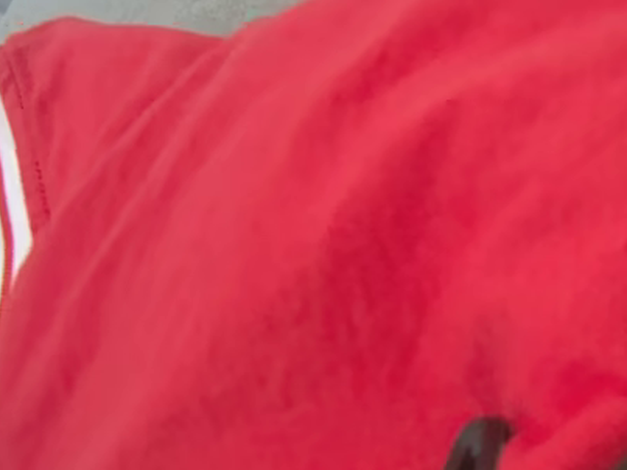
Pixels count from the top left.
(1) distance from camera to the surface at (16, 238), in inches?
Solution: 8.9 inches
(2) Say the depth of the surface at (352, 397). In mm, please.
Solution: 117 millimetres
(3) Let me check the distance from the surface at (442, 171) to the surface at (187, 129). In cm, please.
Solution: 6.9 centimetres
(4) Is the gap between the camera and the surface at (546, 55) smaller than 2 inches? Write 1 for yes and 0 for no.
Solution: 0
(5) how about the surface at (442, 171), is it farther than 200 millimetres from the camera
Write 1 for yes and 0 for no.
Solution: 0
